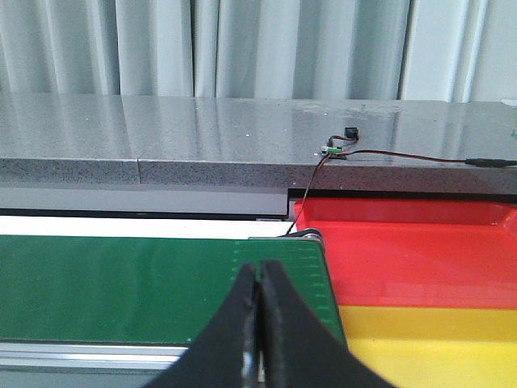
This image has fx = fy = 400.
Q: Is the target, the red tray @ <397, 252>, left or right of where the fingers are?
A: right
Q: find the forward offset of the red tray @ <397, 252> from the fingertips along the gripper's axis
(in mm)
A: 362
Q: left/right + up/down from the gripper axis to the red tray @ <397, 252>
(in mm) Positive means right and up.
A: [180, -196]
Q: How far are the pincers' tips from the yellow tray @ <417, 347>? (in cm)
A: 31.2
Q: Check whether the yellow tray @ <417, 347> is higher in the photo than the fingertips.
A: no
